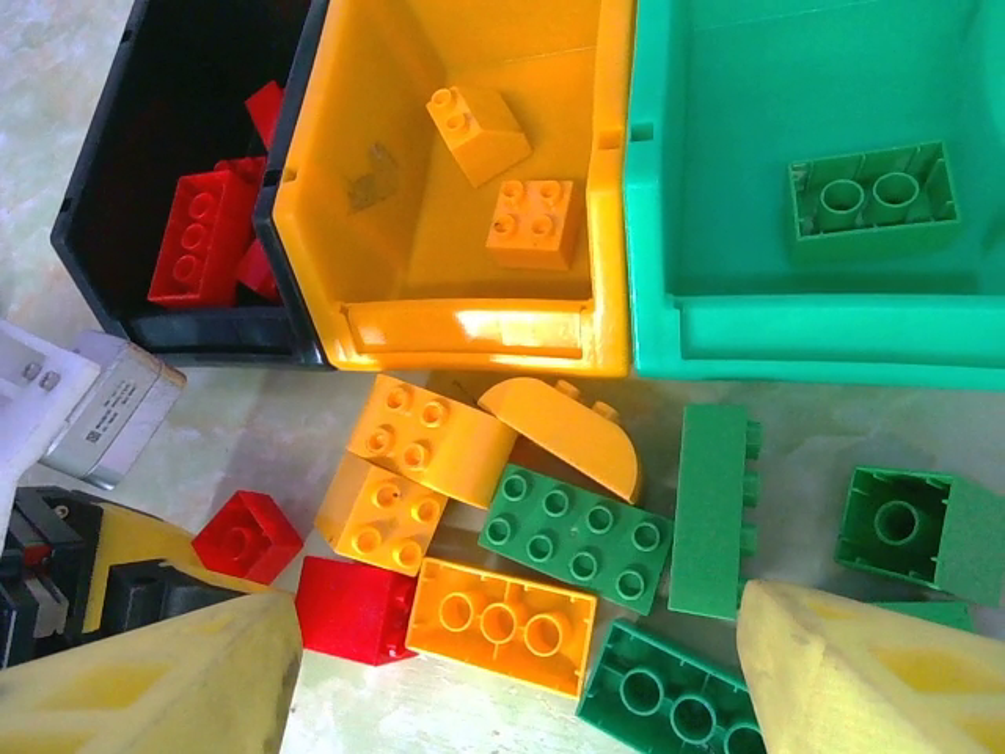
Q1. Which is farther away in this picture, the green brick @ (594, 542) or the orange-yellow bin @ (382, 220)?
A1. the orange-yellow bin

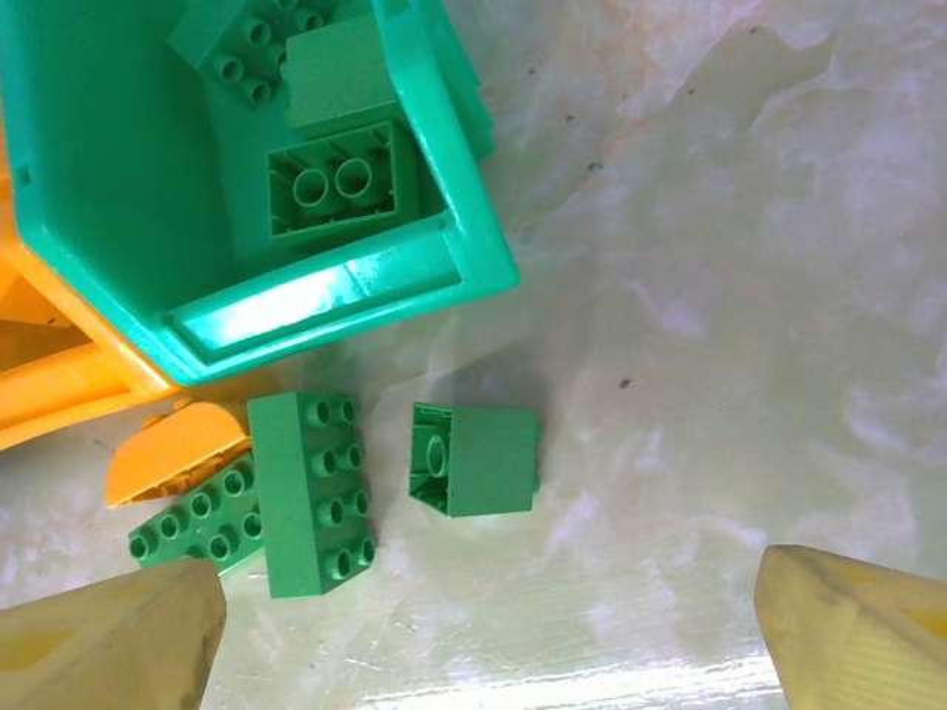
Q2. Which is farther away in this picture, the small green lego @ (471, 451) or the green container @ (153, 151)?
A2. the green container

